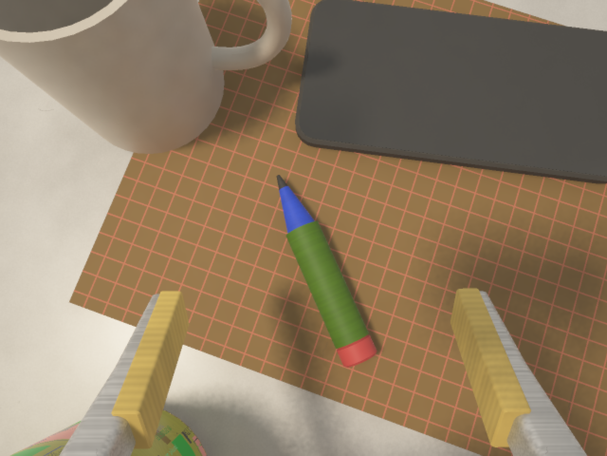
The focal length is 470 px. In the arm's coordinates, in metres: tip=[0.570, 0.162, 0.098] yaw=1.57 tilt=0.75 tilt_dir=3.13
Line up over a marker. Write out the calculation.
Marker: pixel (325, 281)
Going straight down, the gripper lands at: (317, 306)
Gap right in the picture ≈ 0.003 m
Gap up in the picture ≈ 0.011 m
Picture right, in the arm's axes = (cos(yaw), sin(yaw)) = (cos(1.57), sin(1.57)) = (0.001, 1.000)
Picture up, in the arm's axes = (-sin(yaw), cos(yaw)) = (-1.000, 0.001)
Move = gap right * picture right + gap up * picture up = 0.003 * (0.001, 1.000) + 0.011 * (-1.000, 0.001) = (-0.011, 0.003) m
New position = tip + move = (0.570, 0.162) + (-0.011, 0.003) = (0.559, 0.165) m
Length of the move = sqrt((-0.011)^2 + 0.003^2) = 0.011 m
Lined up before the move (within 0.02 m)? 0.011 < 0.02, so yes
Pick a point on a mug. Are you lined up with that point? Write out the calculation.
Mug: pixel (122, 60)
Going straight down, the gripper lands at: (317, 306)
Gap right in the picture ≈ -0.064 m
Gap up in the picture ≈ 0.081 m
Picture right, in the arm's axes = (cos(yaw), sin(yaw)) = (cos(1.57), sin(1.57)) = (0.001, 1.000)
Picture up, in the arm's axes = (-sin(yaw), cos(yaw)) = (-1.000, 0.001)
Move = gap right * picture right + gap up * picture up = -0.064 * (0.001, 1.000) + 0.081 * (-1.000, 0.001) = (-0.081, -0.064) m
New position = tip + move = (0.570, 0.162) + (-0.081, -0.064) = (0.489, 0.098) m
Length of the move = sqrt((-0.081)^2 + (-0.064)^2) = 0.103 m
Lined up (within 0.02 m)? 0.103 >= 0.02, so no
